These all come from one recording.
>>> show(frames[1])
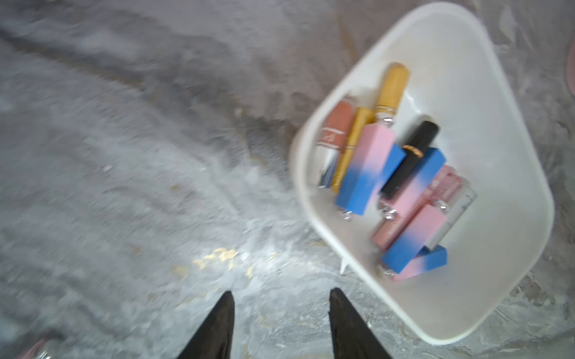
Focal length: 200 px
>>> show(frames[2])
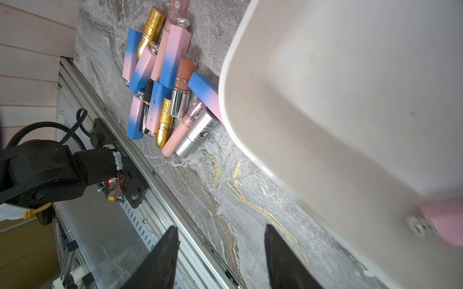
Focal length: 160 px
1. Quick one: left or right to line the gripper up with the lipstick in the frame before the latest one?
right
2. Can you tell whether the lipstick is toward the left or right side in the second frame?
left
